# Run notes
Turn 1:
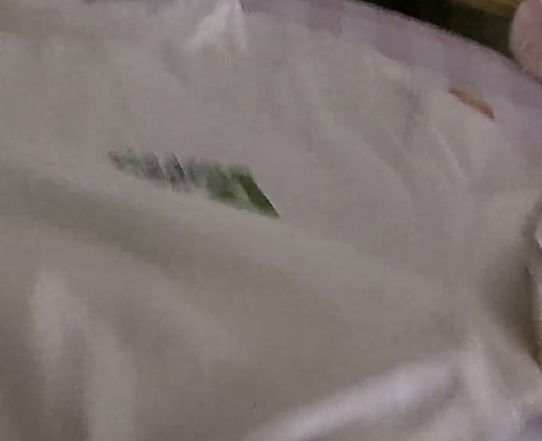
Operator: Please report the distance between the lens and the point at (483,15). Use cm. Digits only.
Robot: 48.6
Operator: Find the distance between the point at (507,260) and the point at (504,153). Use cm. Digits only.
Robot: 9.9
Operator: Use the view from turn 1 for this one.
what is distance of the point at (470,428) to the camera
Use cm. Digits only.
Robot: 18.9
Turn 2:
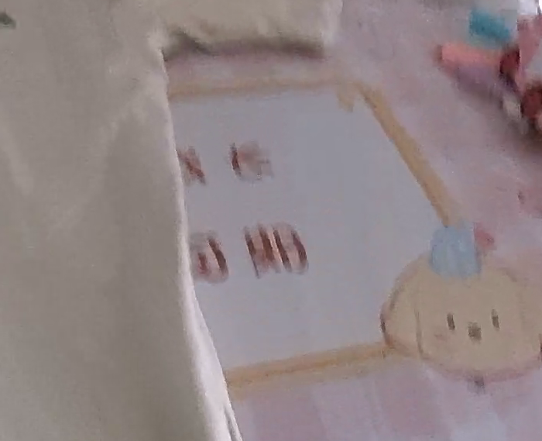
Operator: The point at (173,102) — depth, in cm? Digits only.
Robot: 34.6
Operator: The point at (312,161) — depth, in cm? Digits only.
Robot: 32.1
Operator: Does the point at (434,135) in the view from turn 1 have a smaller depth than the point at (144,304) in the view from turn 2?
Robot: No.
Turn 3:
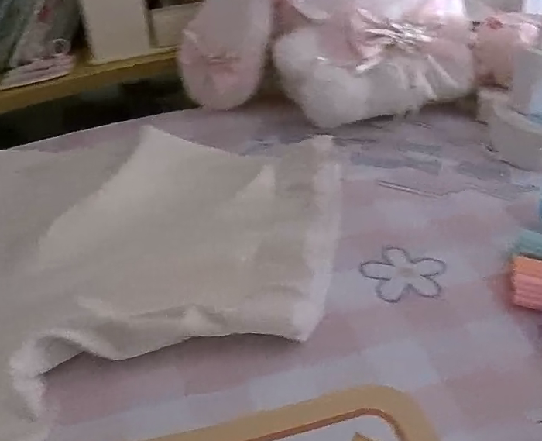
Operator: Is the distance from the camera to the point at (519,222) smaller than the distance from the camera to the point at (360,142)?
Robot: Yes.
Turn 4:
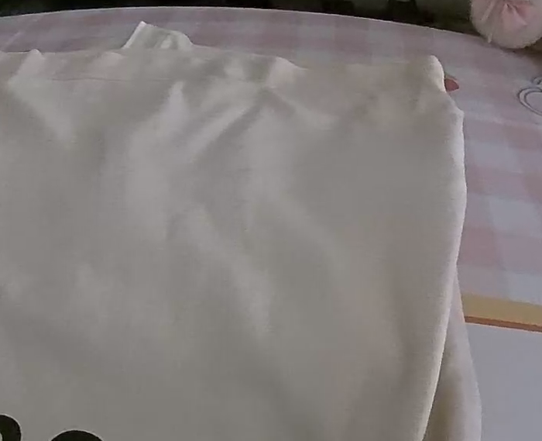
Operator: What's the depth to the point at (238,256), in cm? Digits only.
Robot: 22.0
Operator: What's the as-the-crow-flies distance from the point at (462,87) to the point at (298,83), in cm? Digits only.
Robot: 11.9
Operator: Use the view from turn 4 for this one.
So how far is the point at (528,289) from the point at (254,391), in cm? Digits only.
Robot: 12.9
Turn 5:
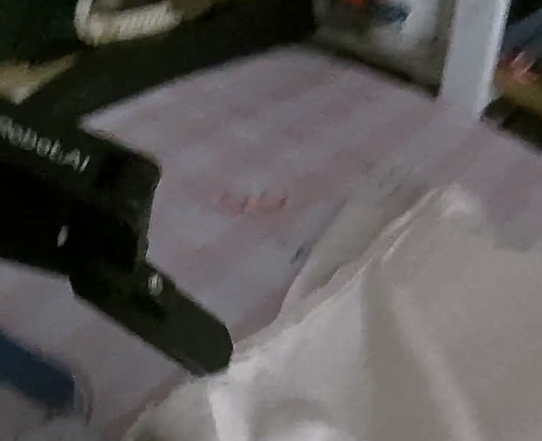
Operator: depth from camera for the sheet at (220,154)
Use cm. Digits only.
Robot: 39.9
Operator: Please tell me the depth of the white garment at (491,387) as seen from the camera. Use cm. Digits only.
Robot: 25.3
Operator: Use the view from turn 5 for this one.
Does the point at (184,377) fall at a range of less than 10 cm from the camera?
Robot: No.
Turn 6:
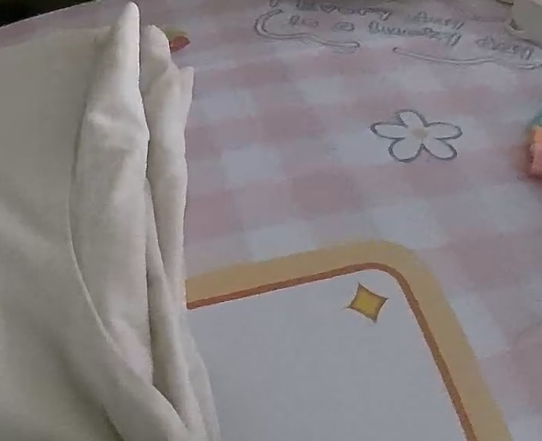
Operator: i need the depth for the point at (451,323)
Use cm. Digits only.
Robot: 19.8
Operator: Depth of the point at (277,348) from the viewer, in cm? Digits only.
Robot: 19.4
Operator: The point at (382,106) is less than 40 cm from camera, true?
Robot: Yes.
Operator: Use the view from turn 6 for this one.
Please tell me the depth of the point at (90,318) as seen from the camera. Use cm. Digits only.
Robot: 15.4
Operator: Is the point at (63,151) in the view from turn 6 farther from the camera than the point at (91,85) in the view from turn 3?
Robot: No.
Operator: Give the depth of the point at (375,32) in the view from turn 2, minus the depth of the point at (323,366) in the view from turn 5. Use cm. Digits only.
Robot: 19.7
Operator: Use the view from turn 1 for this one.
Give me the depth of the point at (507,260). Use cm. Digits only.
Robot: 26.4
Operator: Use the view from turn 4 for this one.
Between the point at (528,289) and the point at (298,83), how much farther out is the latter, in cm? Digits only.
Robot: 10.4
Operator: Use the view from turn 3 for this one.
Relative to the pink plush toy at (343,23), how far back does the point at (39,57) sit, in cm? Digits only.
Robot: 9.6
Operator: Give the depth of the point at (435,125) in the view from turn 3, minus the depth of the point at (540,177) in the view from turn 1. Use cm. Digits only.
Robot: 9.5
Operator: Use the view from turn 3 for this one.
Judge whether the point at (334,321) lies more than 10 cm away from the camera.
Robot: Yes.
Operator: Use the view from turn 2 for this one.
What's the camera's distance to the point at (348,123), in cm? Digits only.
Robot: 35.1
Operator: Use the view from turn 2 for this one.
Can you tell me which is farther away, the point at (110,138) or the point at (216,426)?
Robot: point at (110,138)
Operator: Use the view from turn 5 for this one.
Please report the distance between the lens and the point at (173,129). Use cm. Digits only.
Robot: 42.3
